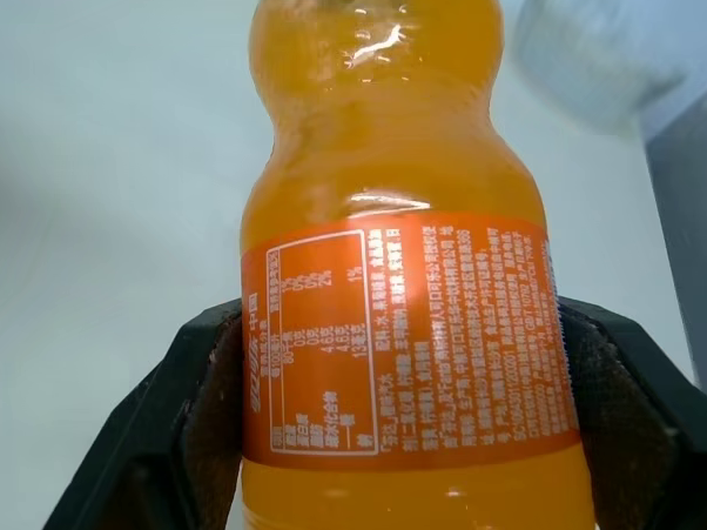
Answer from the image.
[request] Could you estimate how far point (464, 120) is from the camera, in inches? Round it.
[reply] Approx. 3 in
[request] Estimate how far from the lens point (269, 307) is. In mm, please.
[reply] Approx. 71 mm
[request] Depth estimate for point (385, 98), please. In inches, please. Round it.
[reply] Approx. 3 in
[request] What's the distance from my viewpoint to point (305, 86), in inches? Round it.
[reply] Approx. 3 in
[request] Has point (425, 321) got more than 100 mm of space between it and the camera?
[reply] No
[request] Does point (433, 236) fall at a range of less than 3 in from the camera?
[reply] Yes
